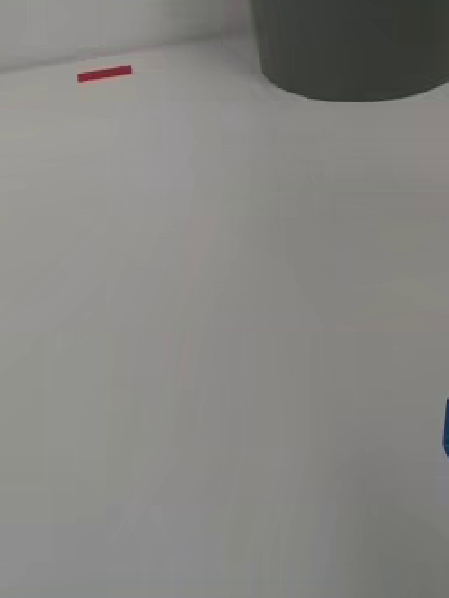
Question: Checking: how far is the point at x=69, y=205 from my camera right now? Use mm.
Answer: 427

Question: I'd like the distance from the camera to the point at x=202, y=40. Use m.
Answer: 0.628

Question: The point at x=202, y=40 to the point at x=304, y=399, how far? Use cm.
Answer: 43.6

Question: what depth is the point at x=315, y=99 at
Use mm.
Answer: 510

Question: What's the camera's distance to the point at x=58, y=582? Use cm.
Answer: 24.4

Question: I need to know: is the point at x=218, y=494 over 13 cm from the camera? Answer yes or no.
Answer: Yes

